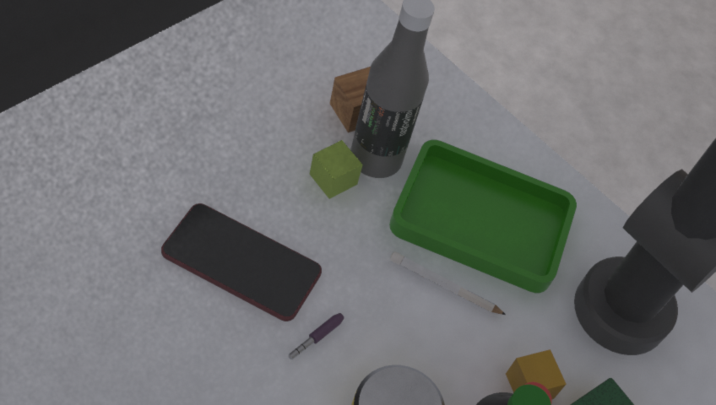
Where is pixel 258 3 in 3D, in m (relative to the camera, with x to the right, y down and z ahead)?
(-0.122, -0.244, 1.156)

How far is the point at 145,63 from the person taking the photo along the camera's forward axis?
1.076 meters

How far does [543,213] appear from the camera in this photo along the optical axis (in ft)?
3.407

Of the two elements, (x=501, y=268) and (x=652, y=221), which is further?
(x=501, y=268)

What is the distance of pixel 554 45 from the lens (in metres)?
2.470

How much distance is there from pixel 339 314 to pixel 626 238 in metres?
0.343

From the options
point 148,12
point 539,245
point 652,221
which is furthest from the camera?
point 148,12

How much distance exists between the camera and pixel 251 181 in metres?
1.007

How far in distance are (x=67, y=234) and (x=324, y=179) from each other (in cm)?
26.6

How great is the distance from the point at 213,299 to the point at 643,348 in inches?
17.01

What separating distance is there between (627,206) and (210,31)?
1371 mm

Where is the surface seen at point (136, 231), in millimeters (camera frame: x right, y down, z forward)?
(-224, 29, 952)

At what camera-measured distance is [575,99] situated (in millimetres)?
2371

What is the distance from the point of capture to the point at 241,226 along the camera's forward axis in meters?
0.964

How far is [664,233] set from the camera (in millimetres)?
826

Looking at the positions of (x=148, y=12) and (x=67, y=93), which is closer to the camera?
(x=67, y=93)

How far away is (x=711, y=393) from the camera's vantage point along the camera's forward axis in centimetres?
94.8
